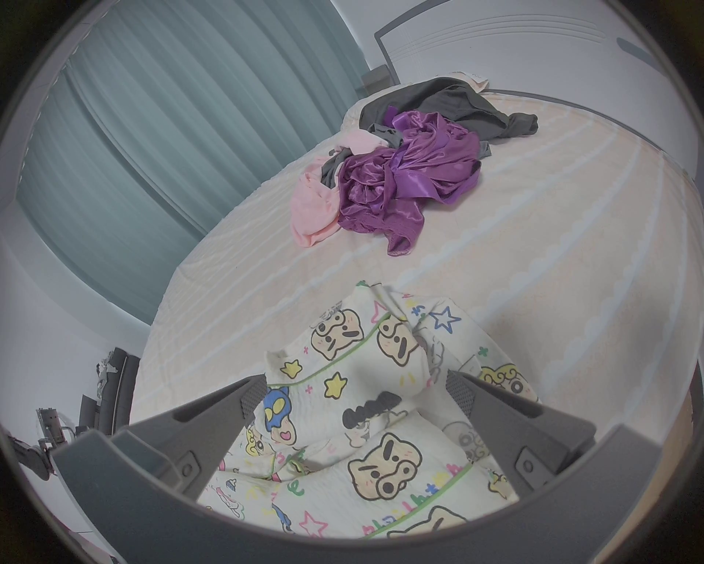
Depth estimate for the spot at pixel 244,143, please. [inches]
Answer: 39.1 in
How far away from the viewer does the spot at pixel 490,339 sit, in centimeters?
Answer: 13.1 cm
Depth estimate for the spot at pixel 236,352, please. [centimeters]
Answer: 26.4 cm
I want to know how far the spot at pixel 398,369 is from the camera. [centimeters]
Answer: 12.9 cm
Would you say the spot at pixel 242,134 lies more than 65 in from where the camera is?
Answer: no
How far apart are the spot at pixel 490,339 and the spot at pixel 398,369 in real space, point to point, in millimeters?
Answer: 81 mm
